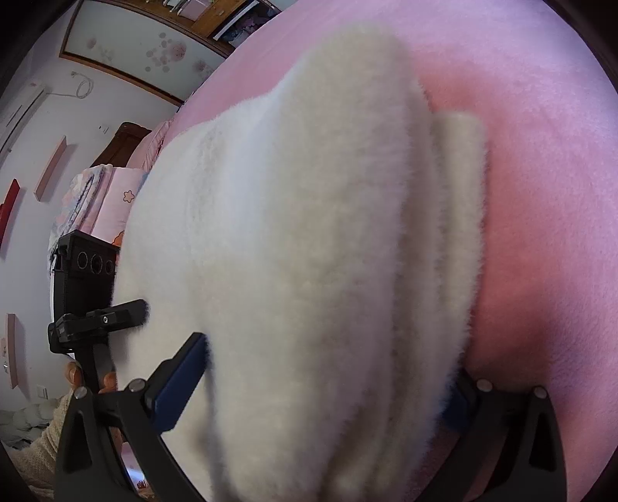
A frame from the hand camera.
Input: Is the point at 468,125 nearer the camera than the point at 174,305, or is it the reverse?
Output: The point at 468,125
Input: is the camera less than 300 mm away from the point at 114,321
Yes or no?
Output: Yes
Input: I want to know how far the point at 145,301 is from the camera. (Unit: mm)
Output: 138 mm
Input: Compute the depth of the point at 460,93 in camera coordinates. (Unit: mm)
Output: 71 mm
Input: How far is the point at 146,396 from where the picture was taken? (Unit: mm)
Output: 54 mm
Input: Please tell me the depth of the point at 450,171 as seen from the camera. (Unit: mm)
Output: 74 mm
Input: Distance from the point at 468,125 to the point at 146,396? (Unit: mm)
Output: 156 mm
